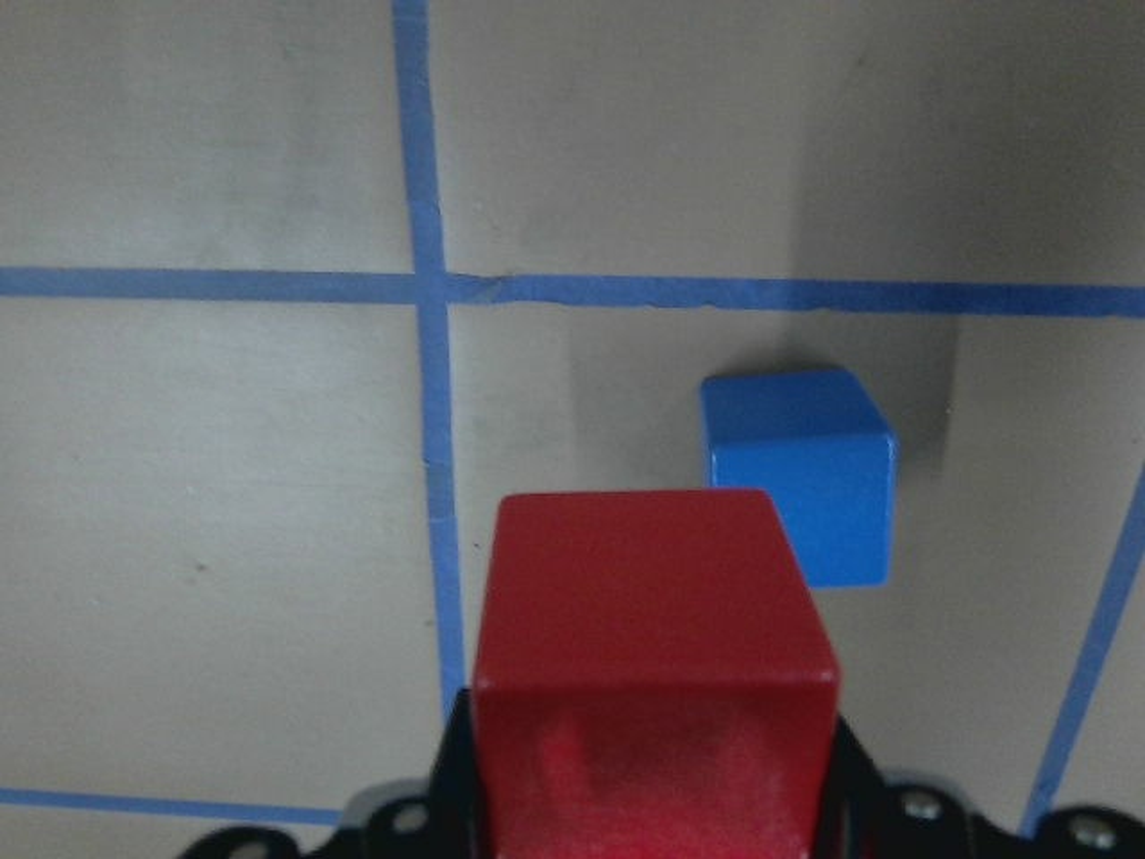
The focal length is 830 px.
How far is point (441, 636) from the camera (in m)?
0.320
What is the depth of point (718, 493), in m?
0.149
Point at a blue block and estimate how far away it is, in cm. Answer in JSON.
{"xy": [800, 437], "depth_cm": 22.4}
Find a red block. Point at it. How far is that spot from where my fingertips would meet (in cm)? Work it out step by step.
Where the fingertips would meet: at (637, 729), depth ≈ 16.0 cm
Red block: at (657, 679), depth ≈ 11.0 cm
Forward = object depth − fingertip depth = 11.0 − 16.0 = -5.0 cm
Right of the fingertips ≈ -0.1 cm
Down from the fingertips ≈ -2.5 cm
Distance = √(forward² + right² + down²) = √((-5.0)² + (-0.1)² + (-2.5)²) = 5.6 cm
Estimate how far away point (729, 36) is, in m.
0.229
